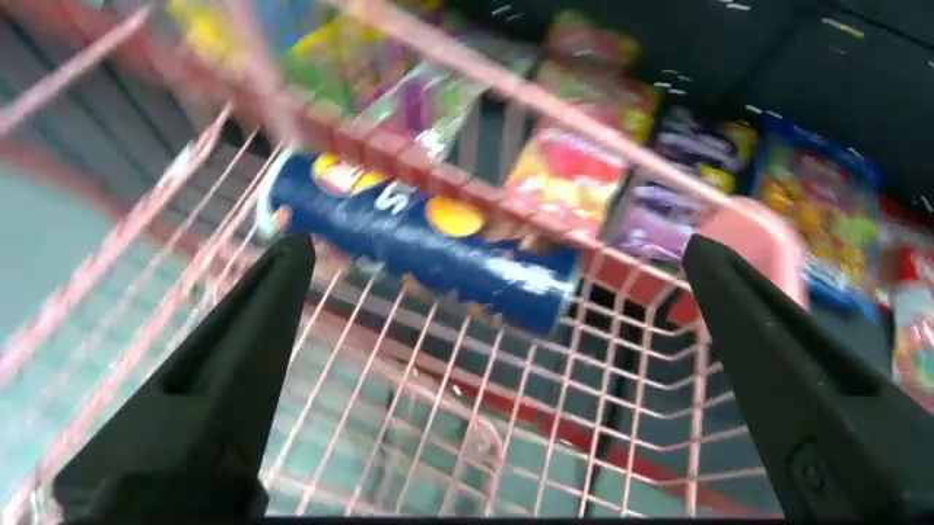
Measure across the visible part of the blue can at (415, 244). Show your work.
Real span: about 5.6 cm
Edge pixels: (403, 278), (432, 198)
Span in pixels = sqrt((432 - 403)^2 + (278 - 198)^2) = 85 px
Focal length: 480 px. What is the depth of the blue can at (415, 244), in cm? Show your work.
Distance from the camera = focal length * real span / span in pixels = 480 * 5.6 / 85 = 31.6 cm
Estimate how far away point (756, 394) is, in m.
0.097
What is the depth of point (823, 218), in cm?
53.3
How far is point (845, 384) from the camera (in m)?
0.084
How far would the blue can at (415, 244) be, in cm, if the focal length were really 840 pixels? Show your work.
Distance from the camera = focal length * real span / span in pixels = 840 * 5.6 / 85 = 55.3 cm
